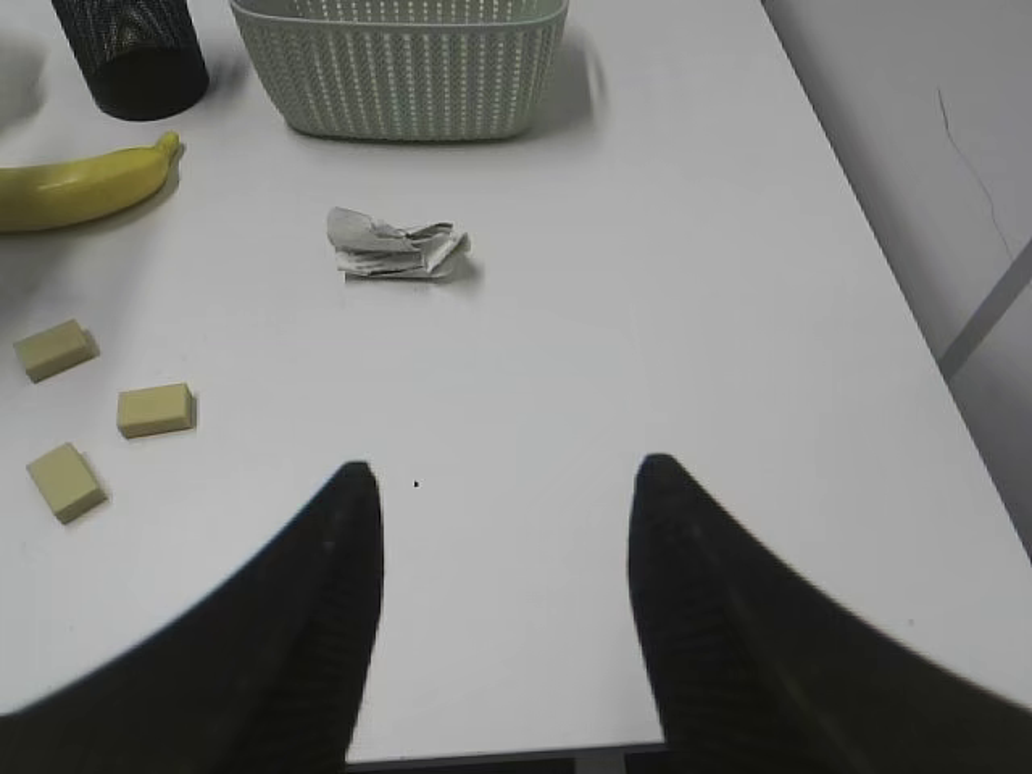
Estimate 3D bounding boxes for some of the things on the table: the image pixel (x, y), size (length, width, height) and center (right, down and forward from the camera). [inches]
crumpled gray cloth: [366, 247], [3.1, 1.1, 1.0], [-2.6, -3.0, 17.2] in

